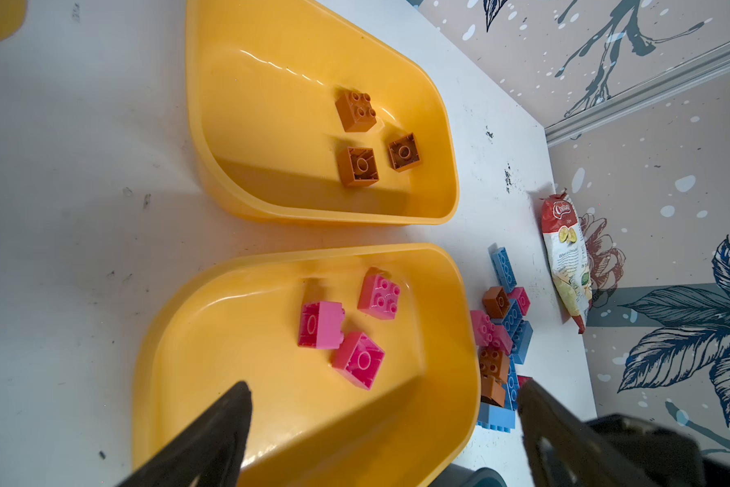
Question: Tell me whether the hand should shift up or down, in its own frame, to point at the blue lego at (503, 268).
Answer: down

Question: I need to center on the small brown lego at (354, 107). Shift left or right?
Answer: left

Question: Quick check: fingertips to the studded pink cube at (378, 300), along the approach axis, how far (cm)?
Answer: 14.0

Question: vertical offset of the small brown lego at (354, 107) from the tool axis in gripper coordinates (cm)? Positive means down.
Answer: -7.2

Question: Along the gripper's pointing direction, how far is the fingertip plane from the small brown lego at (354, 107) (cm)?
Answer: 24.5

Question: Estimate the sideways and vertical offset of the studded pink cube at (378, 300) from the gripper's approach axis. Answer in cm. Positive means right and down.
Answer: -0.4, 7.6

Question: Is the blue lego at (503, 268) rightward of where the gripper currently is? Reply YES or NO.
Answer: YES

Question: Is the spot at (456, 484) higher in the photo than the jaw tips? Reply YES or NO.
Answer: NO

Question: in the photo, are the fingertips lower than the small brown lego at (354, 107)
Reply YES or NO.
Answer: YES

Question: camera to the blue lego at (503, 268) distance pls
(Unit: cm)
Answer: 43.8

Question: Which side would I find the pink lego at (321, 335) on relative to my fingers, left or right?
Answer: left

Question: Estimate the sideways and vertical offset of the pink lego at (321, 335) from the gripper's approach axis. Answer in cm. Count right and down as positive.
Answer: -4.5, 6.1

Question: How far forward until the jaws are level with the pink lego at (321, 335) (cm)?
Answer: 8.5

